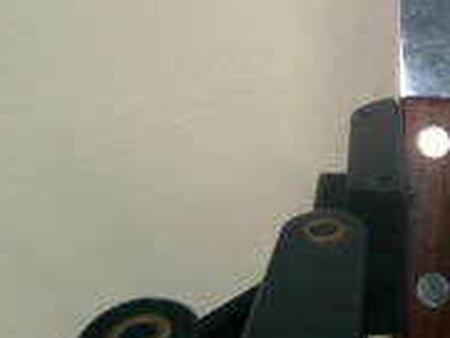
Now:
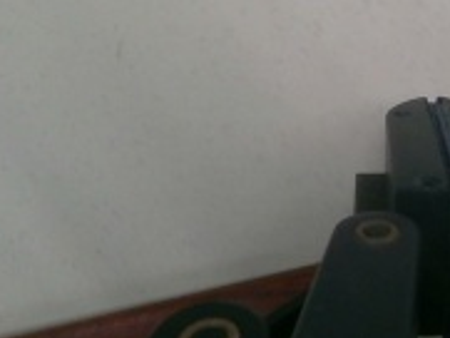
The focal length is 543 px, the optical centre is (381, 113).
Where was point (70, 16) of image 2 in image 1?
[26, 121]
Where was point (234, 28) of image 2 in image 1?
[140, 115]
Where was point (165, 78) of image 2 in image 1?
[93, 155]
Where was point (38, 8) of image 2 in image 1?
[3, 119]
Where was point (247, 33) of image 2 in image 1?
[149, 117]
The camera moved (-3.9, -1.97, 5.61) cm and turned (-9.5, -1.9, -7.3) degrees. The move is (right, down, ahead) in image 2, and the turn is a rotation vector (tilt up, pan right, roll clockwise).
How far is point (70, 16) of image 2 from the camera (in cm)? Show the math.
Same point in image 1: (26, 121)
Lens distortion: small
With the camera's turn undone = (26, 121) rotated by (9.5, 1.9, 7.3) degrees = (53, -13)
Parallax in y = -13 - 16 = -29 px
Pixels from centre = -13 - 113 = -126 px
Depth = (focal length × move down - pixels from centre × move ahead) / parallax = (543 × (-1.97) - (-126) × 5.61) / (-29) = (-1069.71 - (-706.86)) / (-29) = -362.85 / (-29) = 12.5 cm
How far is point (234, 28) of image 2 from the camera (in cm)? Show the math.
Same point in image 1: (140, 115)
Lens distortion: small
With the camera's turn undone = (140, 115) rotated by (9.5, 1.9, 7.3) degrees = (165, -5)
Parallax in x = 165 - 234 = -69 px
Pixels from centre = 165 - 381 = -216 px
Depth = (focal length × move right - pixels from centre × move ahead) / parallax = (543 × (-3.9) - (-216) × 5.61) / (-69) = (-2117.7 - (-1211.76)) / (-69) = -905.94 / (-69) = 13.1 cm
